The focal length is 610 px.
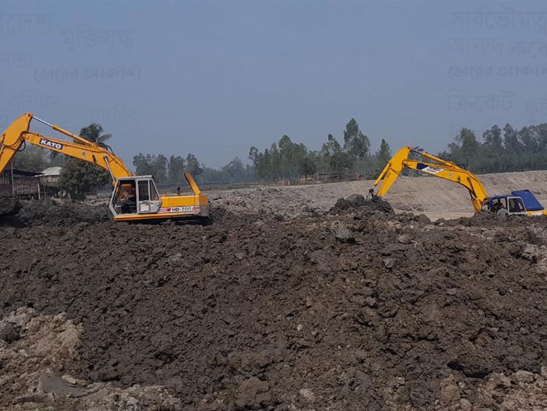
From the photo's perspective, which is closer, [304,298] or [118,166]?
[304,298]

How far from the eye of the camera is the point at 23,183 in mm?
41209

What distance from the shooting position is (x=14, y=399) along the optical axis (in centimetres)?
818

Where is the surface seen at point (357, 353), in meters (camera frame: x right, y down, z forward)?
(1.10, 1.93, 8.01)

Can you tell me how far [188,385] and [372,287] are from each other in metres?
3.00

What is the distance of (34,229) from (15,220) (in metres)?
1.97

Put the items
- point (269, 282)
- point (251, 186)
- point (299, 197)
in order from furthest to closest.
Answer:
point (251, 186) → point (299, 197) → point (269, 282)

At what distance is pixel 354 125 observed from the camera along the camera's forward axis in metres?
59.2

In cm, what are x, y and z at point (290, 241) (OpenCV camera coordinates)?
(33, 67, 1159)

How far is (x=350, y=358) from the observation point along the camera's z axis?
26.0 ft

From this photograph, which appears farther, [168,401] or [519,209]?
[519,209]

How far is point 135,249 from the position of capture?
12.6 meters

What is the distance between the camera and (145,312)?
33.5 ft

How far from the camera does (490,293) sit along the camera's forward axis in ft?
28.6

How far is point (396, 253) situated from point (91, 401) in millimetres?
5028

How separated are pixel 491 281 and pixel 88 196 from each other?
36.6 metres

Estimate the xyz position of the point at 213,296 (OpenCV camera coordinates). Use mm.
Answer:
(-988, 1495, 10162)

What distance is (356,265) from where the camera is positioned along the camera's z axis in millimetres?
9705

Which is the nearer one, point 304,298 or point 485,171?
point 304,298

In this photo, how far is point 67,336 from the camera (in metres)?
9.92

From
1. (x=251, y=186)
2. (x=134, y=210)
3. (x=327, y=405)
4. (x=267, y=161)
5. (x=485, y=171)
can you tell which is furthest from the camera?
(x=485, y=171)

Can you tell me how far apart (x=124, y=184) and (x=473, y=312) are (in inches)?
437

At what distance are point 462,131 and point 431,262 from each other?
72023mm
